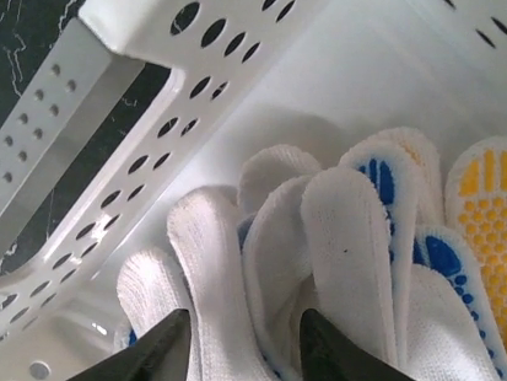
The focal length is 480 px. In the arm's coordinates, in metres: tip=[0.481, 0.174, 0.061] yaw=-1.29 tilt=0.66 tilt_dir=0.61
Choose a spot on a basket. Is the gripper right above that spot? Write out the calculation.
Basket: at (314, 53)
Where the gripper would land: (245, 319)
Offset right in the image ≈ 0.014 m
Offset up in the image ≈ 0.081 m
Image right, in the arm's axes = (cos(yaw), sin(yaw)) = (cos(-1.29), sin(-1.29)) = (0.277, -0.961)
Image up, in the arm's axes = (-sin(yaw), cos(yaw)) = (0.961, 0.277)
Move = offset right × image right + offset up × image up = 0.014 × (0.277, -0.961) + 0.081 × (0.961, 0.277) = (0.082, 0.009) m
Goal = tip + move = (0.481, 0.174) + (0.082, 0.009) = (0.563, 0.183) m
Length of the move = √(0.082² + 0.009²) = 0.082 m
Lined up (within 0.02 m)? 0.082 ≥ 0.02, so no
